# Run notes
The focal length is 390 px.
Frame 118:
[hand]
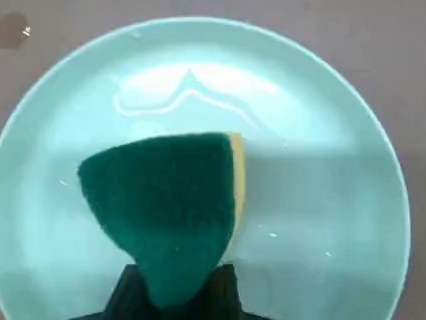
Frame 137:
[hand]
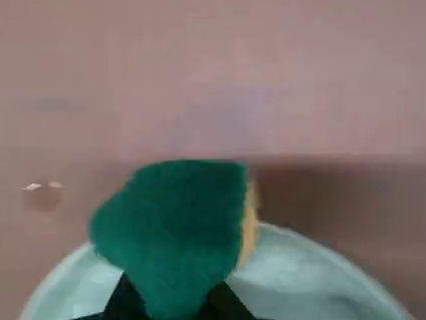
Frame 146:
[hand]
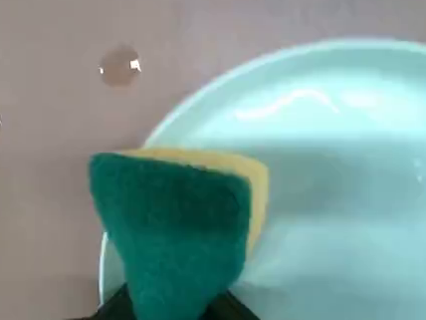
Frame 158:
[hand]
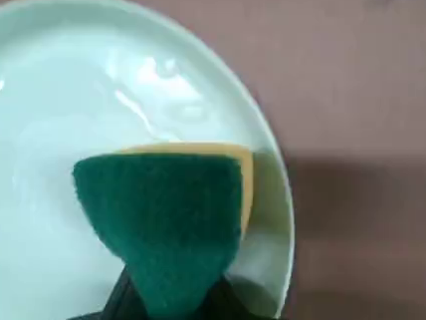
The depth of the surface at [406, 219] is 6 inches.
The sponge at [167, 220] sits 4 inches from the camera.
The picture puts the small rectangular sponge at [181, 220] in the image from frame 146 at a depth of 4 inches.
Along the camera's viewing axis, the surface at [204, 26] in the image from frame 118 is 6 inches out.
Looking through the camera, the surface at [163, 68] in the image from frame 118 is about 7 inches away.
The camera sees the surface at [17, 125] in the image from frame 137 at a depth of 7 inches.
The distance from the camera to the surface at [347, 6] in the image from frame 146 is 6 inches.
